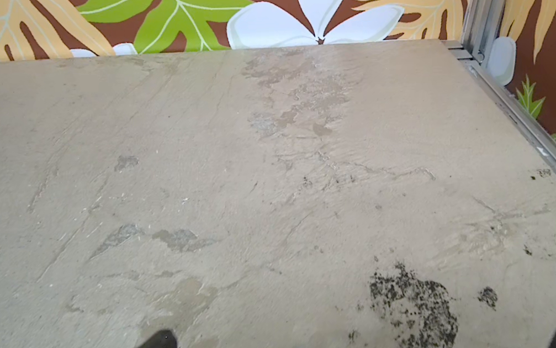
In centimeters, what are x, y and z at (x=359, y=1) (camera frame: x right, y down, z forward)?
(10.5, -20.7, 45.4)

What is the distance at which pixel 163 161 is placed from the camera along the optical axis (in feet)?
1.047

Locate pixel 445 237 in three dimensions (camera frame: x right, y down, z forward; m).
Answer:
(0.114, 0.040, 0.238)

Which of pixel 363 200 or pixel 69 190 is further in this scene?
pixel 69 190

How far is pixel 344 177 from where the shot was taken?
0.288 m

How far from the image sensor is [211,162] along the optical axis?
31.3 centimetres

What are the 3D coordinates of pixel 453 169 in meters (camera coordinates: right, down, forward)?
(0.142, -0.003, 0.281)

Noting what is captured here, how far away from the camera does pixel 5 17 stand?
1.535ft

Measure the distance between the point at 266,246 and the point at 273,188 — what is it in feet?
0.160

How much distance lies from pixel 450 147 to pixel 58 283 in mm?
285

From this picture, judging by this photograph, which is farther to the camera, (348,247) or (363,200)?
(363,200)

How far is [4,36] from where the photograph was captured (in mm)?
481

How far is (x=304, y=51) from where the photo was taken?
443 millimetres

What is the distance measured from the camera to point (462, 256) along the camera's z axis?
8.92 inches

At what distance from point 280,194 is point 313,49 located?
22.8 centimetres

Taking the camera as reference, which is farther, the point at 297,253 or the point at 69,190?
the point at 69,190

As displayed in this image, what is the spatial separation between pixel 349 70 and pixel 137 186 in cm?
23.5

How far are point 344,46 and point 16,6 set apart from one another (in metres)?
0.359

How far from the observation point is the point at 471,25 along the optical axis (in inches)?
18.11

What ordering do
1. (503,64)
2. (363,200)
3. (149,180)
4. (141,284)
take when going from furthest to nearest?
1. (503,64)
2. (149,180)
3. (363,200)
4. (141,284)

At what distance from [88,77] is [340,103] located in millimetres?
259

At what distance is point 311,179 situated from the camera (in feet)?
0.948

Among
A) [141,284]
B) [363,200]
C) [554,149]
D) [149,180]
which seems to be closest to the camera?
[141,284]
